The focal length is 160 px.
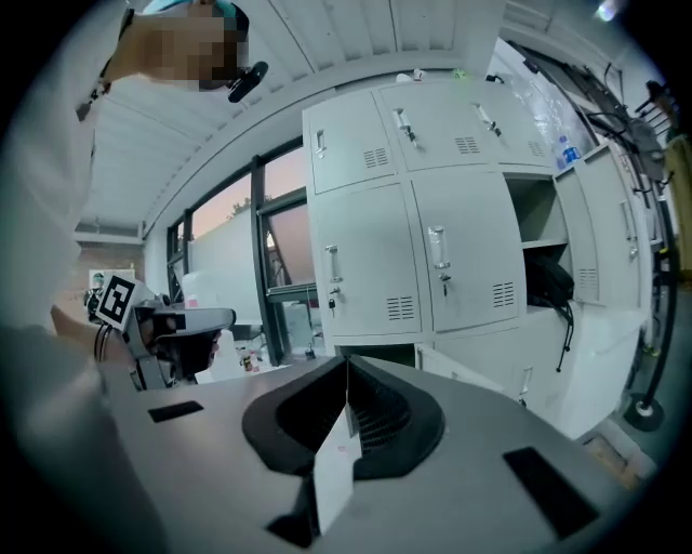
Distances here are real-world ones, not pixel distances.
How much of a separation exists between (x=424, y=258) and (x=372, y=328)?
23.8 centimetres

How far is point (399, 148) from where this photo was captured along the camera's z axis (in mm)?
406

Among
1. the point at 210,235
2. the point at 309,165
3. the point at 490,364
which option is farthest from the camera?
the point at 210,235

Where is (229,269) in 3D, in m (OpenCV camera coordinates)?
(-1.297, -0.069, 1.557)

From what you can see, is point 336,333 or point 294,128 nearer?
point 336,333

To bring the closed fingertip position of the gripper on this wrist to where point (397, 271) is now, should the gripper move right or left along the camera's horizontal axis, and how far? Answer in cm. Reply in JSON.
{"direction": "right", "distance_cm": 13.7}

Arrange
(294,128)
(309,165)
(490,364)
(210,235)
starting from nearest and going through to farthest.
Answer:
(490,364)
(309,165)
(294,128)
(210,235)

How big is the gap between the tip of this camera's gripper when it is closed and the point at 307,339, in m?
1.54

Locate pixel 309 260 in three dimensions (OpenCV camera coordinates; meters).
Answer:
(-0.331, -0.137, 1.371)

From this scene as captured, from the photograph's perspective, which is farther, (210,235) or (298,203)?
(210,235)

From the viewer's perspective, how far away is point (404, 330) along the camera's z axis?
421mm

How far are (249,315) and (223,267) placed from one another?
0.65m

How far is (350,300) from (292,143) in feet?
5.75

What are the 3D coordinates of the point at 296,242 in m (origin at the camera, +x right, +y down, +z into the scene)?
(-0.456, -0.294, 1.388)

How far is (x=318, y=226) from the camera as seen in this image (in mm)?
484

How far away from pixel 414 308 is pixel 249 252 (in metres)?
1.59

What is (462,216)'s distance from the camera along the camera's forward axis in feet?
1.21

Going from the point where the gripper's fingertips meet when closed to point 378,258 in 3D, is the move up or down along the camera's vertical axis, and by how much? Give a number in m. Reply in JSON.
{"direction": "up", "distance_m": 0.102}

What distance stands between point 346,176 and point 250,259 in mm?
1387

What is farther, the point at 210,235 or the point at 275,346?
the point at 210,235

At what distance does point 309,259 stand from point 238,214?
1020 mm

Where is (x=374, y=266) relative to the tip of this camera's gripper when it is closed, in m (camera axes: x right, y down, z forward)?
(0.078, -0.079, 0.333)

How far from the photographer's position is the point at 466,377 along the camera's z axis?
235mm

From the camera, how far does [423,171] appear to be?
391mm

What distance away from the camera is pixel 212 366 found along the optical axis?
853 millimetres

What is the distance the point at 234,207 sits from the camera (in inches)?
61.11

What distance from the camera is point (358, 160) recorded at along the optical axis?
442 mm
